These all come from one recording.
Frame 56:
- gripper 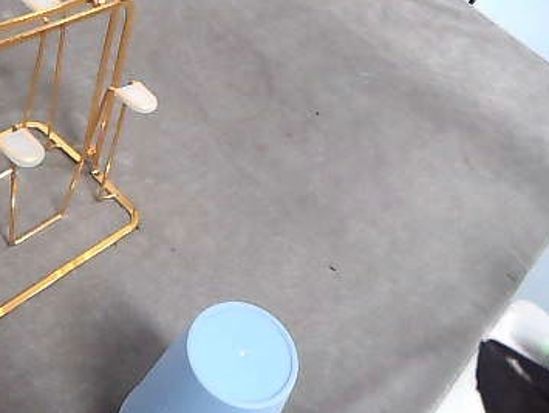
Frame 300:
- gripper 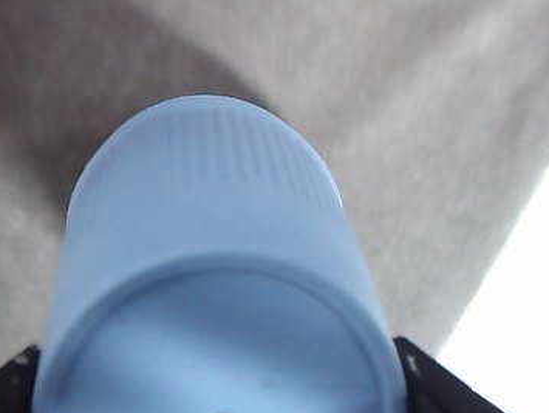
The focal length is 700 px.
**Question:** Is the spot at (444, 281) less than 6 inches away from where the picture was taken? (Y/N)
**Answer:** N

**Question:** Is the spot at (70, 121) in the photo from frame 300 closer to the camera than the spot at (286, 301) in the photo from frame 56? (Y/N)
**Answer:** Y

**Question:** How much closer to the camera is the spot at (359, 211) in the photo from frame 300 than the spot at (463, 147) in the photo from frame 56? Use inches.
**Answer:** 20.5 inches

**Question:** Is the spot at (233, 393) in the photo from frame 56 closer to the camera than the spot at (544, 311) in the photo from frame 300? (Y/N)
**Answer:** N

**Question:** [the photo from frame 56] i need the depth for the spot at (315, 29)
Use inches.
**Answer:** 32.2 inches

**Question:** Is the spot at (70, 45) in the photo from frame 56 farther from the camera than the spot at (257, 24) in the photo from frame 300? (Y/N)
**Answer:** Y

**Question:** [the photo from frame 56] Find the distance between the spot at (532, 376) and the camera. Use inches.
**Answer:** 4.3 inches

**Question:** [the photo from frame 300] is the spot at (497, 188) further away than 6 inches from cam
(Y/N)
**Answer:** Y

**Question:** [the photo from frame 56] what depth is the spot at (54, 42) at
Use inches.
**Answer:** 25.5 inches

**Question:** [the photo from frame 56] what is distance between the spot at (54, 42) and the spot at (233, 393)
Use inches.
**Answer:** 17.1 inches

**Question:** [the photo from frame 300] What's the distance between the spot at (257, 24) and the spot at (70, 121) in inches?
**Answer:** 2.8 inches

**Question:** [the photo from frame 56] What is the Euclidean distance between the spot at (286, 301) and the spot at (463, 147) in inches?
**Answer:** 12.6 inches

